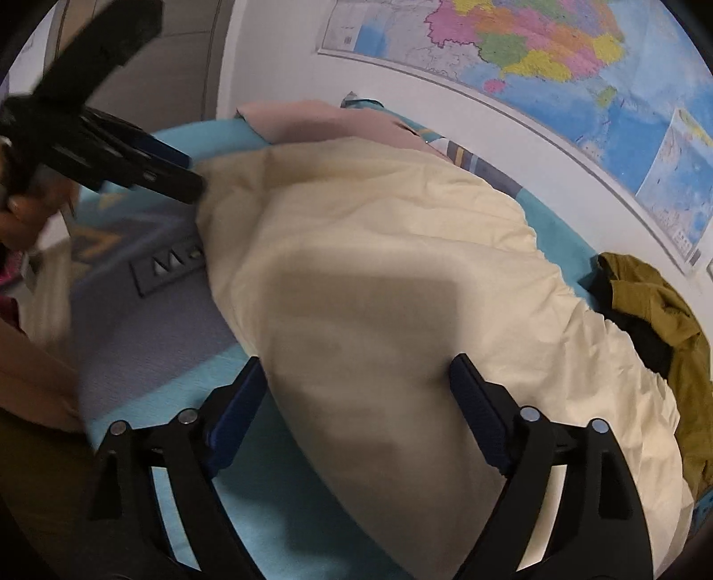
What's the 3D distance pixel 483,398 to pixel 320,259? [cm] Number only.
8.5
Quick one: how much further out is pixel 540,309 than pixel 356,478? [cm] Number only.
7.6
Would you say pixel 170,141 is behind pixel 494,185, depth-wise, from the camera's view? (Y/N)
N
